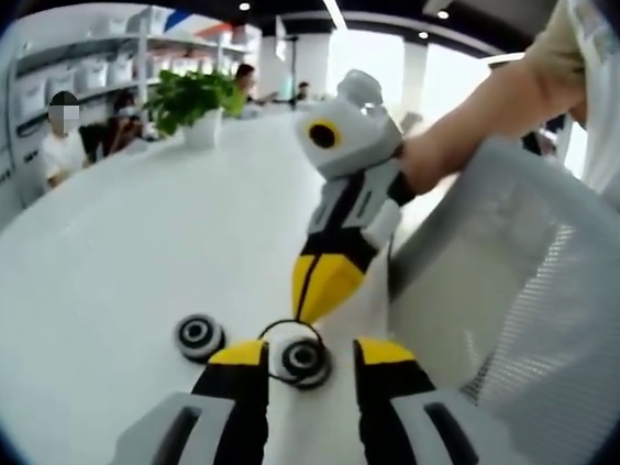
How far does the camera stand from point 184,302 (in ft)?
0.670

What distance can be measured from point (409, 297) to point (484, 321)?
10.1 centimetres

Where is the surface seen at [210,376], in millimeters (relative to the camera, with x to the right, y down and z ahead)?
(-39, 56, 73)

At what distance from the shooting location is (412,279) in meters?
0.248

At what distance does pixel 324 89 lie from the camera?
4.324m

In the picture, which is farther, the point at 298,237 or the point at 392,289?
the point at 298,237

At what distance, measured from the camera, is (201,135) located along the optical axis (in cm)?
68.9

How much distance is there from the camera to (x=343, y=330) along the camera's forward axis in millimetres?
194

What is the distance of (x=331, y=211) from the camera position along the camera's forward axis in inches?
7.23

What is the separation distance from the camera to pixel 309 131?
17.1 cm

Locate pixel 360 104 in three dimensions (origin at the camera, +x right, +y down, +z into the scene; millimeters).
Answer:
(38, -96, 156)

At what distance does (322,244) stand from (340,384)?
0.360 ft

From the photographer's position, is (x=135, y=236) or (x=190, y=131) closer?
(x=135, y=236)

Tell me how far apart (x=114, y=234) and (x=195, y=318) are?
0.867 feet

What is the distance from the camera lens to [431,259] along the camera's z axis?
23.4cm

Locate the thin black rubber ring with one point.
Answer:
(279, 327)

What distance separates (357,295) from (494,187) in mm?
177

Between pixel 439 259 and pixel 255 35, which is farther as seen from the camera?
pixel 255 35
